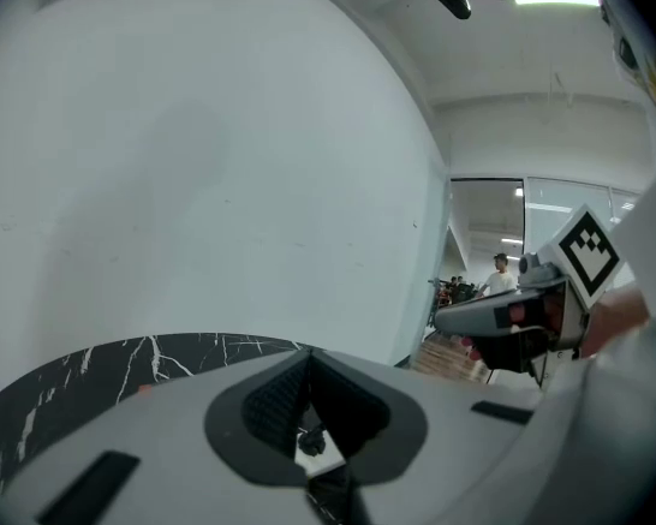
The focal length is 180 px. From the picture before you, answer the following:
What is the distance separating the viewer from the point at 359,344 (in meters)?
1.035

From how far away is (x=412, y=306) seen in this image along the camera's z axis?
158.9 cm

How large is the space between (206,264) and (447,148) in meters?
2.651

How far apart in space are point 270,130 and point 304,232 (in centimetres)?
35.5

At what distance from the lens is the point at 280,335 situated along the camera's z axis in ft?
2.024

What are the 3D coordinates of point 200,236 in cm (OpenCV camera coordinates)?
(-32.4, -7.0, 39.5)

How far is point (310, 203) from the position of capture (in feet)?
2.060

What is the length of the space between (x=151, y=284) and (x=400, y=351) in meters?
1.914

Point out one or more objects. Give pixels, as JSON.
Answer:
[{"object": "plug", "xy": [309, 442]}]

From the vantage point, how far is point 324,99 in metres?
0.594

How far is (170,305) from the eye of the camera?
35.4 cm

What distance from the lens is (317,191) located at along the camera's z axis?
2.109 ft

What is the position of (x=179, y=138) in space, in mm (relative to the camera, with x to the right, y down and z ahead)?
(-357, -312, 311)

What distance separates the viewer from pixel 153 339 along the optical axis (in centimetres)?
28.4

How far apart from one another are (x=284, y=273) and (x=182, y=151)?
0.462m

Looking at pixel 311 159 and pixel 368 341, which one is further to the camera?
pixel 368 341

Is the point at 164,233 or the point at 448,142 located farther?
the point at 448,142

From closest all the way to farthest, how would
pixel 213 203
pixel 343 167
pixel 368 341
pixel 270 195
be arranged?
pixel 213 203, pixel 270 195, pixel 343 167, pixel 368 341
